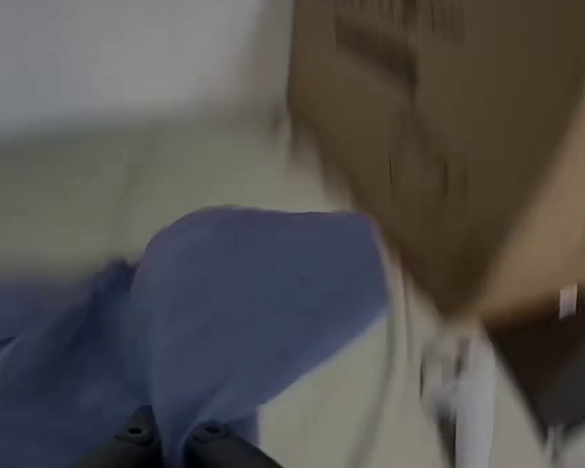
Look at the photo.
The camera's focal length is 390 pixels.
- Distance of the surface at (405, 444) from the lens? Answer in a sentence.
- The surface at (405, 444) sits about 26.9 centimetres away.
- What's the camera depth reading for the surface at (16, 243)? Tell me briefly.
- Estimated at 34.2 centimetres.
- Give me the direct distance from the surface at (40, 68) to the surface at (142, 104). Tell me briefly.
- Roughly 21.8 centimetres.
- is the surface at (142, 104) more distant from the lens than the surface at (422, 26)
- yes
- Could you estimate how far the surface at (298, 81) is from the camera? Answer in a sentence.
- The surface at (298, 81) sits about 72.2 centimetres away.
